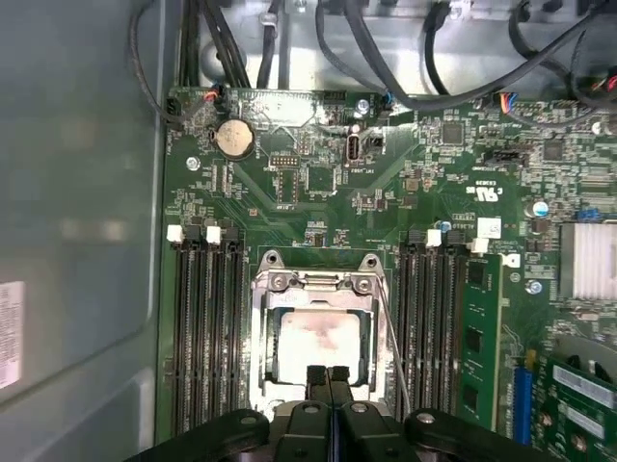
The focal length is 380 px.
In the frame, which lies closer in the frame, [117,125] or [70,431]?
[70,431]

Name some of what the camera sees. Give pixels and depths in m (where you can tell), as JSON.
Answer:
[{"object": "cpu cover", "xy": [312, 281], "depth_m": 0.209}, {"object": "thin wire locking lever", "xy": [397, 362]}, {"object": "motherboard", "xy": [317, 183], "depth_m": 0.216}]

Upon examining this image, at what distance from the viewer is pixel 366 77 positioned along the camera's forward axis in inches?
9.01

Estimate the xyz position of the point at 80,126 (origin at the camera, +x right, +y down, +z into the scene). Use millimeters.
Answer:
(-83, -40, 139)

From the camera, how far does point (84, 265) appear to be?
14.6cm

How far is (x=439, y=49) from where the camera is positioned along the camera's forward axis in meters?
0.23

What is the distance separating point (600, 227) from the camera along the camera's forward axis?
208 millimetres

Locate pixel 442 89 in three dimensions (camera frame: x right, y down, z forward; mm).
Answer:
(79, -84, 220)

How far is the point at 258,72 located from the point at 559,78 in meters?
0.18

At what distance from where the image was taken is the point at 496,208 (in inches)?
8.49

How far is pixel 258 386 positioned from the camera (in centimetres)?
21.2

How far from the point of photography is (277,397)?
206mm

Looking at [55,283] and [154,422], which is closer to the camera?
[55,283]

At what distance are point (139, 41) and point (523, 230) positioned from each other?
225 millimetres

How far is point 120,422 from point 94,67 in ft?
0.52

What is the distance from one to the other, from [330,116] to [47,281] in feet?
0.52

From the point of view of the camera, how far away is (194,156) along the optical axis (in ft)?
0.71

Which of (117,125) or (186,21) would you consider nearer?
(117,125)
